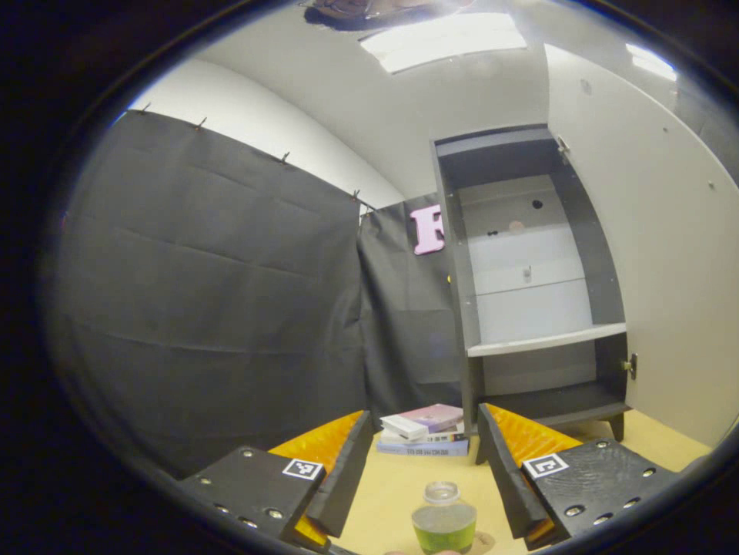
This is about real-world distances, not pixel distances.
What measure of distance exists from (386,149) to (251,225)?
82.12 inches

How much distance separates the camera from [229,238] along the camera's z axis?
934 mm

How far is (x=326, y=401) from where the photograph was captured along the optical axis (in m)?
1.014

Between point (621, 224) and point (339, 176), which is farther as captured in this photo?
point (339, 176)

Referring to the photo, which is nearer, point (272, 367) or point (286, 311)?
point (272, 367)

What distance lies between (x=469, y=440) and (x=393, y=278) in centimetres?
99.3

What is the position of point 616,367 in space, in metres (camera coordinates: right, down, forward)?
(0.587, 0.257, 0.327)

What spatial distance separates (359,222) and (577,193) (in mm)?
1352

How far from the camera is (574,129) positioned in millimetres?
321

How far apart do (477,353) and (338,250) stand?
1101 mm

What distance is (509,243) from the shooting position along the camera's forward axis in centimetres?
74.7

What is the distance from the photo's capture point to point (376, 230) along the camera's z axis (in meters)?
1.574

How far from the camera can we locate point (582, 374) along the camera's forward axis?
50.4 centimetres

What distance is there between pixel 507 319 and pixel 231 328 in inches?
39.91

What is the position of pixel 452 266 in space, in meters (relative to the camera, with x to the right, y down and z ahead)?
(0.177, -0.028, 0.506)

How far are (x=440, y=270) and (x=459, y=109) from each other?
191.1cm

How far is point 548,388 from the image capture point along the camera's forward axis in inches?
21.91

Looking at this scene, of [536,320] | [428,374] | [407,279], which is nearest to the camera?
[536,320]

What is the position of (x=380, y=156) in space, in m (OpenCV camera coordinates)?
(0.070, -1.592, 2.564)

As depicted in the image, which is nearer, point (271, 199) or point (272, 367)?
point (272, 367)

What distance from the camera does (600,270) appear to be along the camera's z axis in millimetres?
435

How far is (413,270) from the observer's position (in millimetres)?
1317

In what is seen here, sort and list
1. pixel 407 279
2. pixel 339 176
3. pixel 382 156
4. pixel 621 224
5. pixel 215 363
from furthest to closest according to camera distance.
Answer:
pixel 382 156, pixel 339 176, pixel 407 279, pixel 215 363, pixel 621 224
